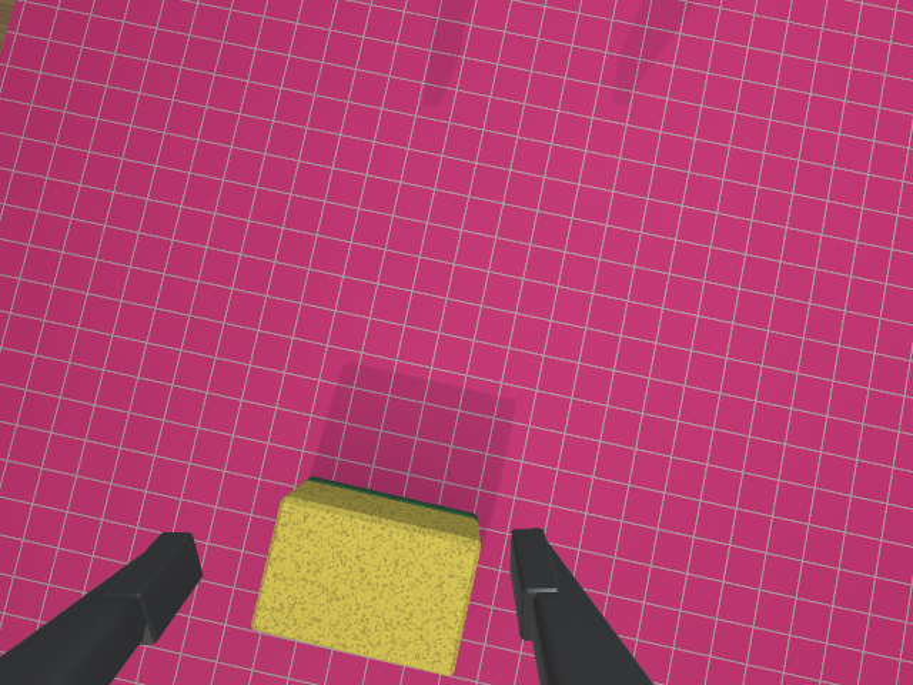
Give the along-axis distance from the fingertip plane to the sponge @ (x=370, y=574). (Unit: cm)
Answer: 4.8 centimetres from the fingertips.
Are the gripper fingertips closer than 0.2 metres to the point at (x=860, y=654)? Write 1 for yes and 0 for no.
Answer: 0
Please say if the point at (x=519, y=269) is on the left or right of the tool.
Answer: Pretty sure it's right.
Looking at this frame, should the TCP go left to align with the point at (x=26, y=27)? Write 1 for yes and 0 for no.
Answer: 1
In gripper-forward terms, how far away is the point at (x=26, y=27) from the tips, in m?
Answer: About 0.170 metres along the axis.
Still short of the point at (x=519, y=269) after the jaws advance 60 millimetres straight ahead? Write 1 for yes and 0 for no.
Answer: 1
